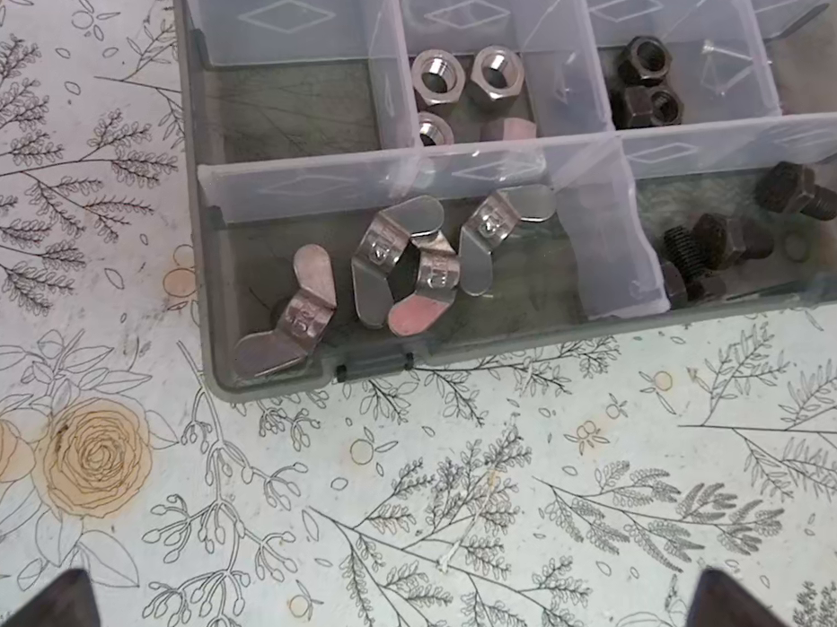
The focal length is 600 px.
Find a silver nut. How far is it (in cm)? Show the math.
Position in the image: (496, 76)
Edges: (497, 46), (497, 111)
Size in the image = 111 − 46 = 65 px
Actual size ≈ 2.8 cm
Distance = focal length × actual size ÷ size in the image = 600 × 2.8 ÷ 65 = 25.8 cm
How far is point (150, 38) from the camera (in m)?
0.254
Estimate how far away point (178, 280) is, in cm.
23.5
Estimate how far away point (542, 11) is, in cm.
24.4
